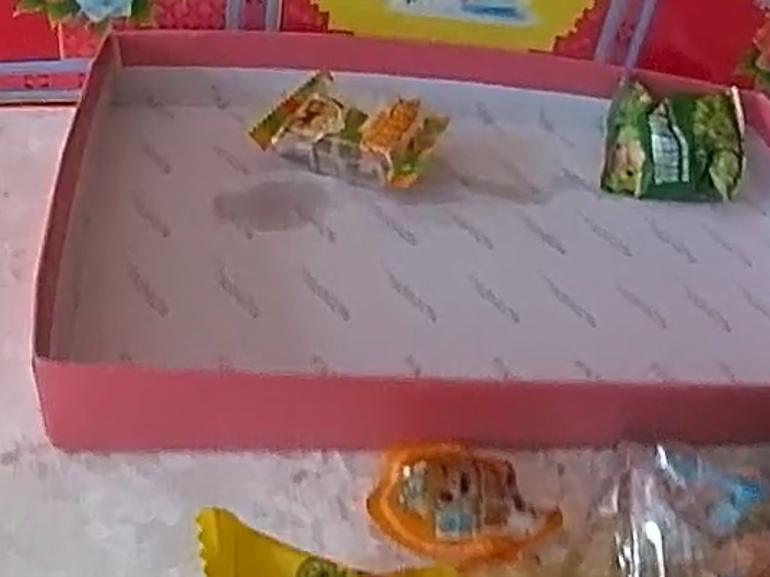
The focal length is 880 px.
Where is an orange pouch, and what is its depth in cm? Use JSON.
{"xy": [451, 495], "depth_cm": 20.3}
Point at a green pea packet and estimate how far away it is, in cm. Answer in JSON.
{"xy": [669, 141], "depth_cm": 30.8}
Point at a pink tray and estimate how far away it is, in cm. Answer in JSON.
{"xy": [482, 418], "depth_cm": 21.9}
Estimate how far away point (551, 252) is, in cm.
29.1
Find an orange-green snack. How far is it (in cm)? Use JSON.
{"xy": [353, 130], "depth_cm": 28.8}
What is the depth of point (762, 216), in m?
0.327
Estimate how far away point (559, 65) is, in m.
0.328
